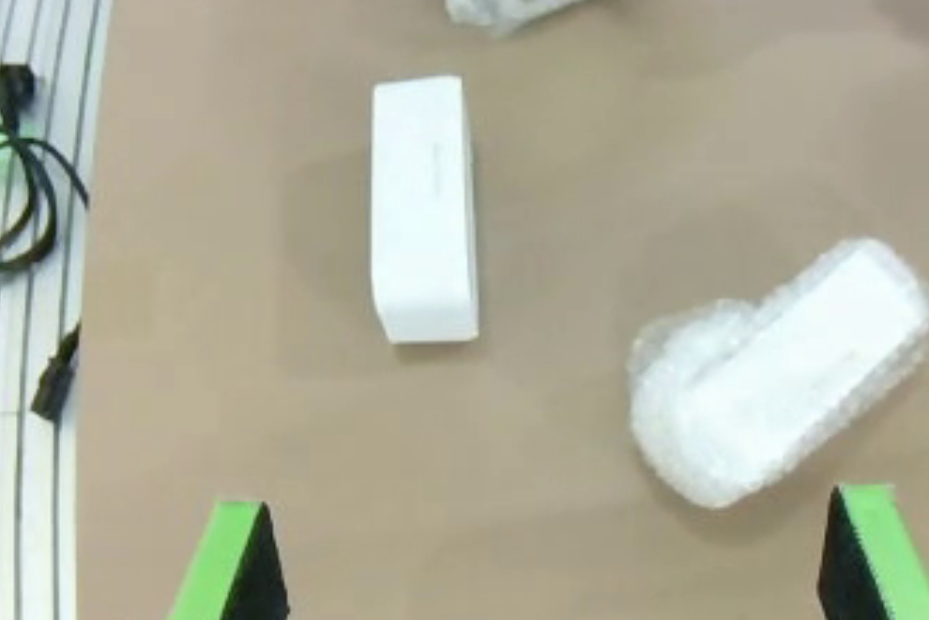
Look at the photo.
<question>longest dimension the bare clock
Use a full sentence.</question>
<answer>In real life, the bare clock is about 138 mm long.</answer>
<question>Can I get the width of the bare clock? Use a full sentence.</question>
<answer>Measured across, the bare clock comes to 51 mm.</answer>
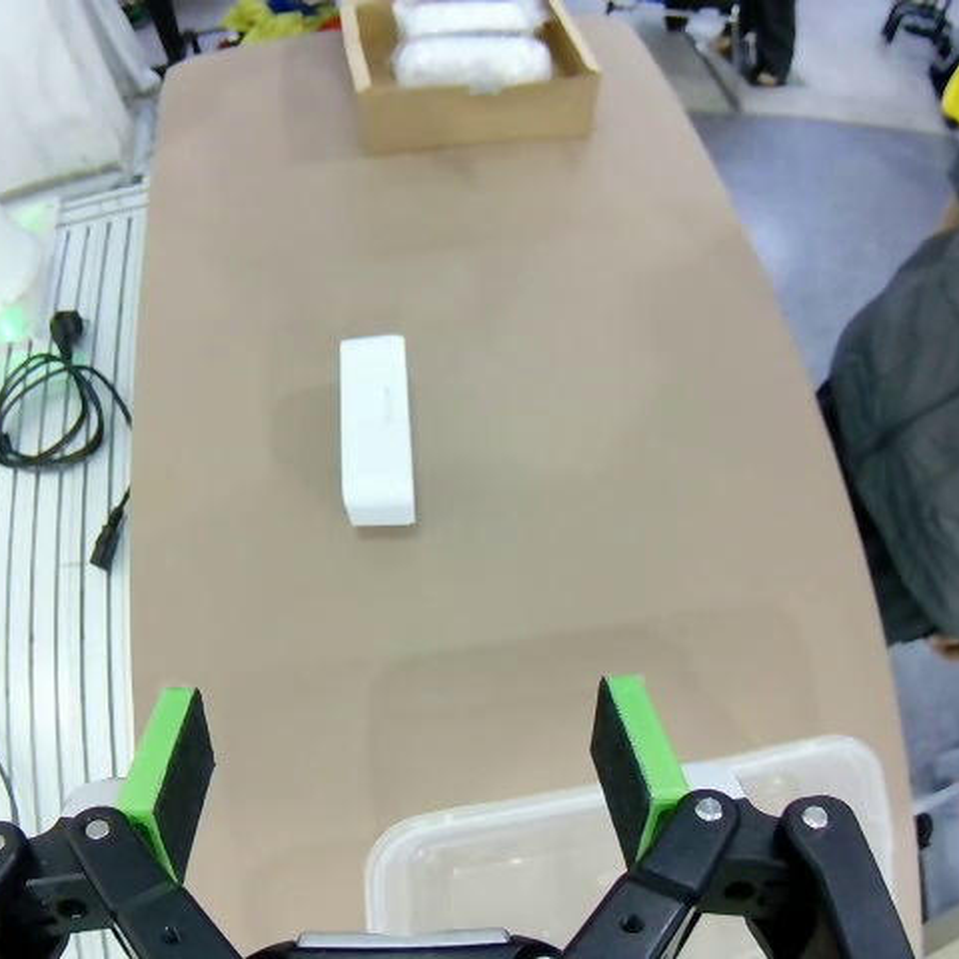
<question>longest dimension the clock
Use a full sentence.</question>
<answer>In real life, the clock is about 140 mm long.</answer>
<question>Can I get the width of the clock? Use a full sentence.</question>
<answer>Measured across, the clock comes to 48 mm.</answer>
